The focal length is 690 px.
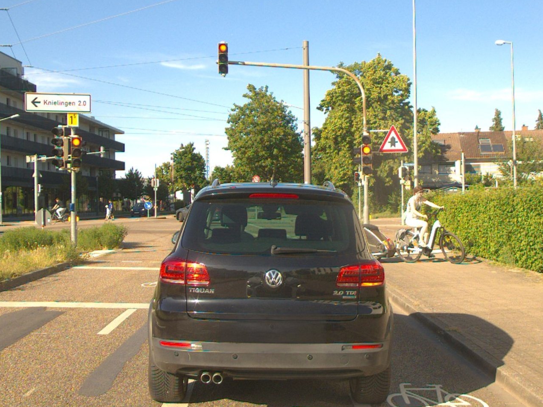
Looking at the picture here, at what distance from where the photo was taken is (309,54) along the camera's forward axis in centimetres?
5168

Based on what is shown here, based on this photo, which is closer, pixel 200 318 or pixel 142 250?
pixel 200 318

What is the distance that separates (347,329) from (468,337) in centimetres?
314

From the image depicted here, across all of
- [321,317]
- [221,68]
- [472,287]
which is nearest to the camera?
[321,317]

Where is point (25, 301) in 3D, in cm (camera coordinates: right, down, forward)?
(-372, 141, 1052)

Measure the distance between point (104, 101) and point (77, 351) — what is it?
1355 centimetres

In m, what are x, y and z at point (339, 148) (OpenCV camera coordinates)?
(5.06, -3.87, 50.97)

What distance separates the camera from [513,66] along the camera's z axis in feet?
103

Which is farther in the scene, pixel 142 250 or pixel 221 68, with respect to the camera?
pixel 142 250

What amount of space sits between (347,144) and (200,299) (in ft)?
153

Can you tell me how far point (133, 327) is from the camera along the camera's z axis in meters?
8.42

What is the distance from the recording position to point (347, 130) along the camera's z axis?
49192mm

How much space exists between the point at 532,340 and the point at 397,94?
44.3m

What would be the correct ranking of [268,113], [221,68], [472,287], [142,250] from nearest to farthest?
[472,287] < [221,68] < [142,250] < [268,113]

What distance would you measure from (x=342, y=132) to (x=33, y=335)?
138 feet

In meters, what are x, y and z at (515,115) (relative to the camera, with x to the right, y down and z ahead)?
(11.20, -3.83, 31.39)

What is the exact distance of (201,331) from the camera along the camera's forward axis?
185 inches

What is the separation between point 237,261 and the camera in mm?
4631

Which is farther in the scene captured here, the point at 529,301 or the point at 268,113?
the point at 268,113

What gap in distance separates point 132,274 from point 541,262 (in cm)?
816

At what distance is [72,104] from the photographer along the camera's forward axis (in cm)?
1936

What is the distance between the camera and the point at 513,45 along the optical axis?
31.4 meters

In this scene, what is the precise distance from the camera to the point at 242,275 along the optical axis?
472cm
